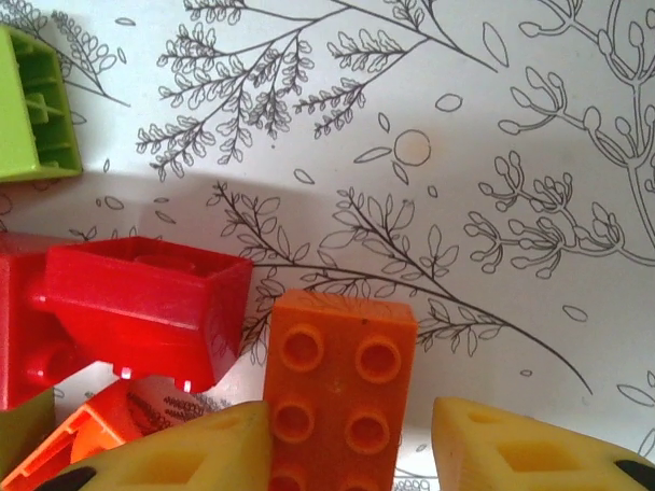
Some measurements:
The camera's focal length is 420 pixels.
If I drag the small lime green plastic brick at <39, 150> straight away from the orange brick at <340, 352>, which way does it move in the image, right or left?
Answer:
left
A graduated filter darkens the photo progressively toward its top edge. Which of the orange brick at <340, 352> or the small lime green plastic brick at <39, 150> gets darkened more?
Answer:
the small lime green plastic brick
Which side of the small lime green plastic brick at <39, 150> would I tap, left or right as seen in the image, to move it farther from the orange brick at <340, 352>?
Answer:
right
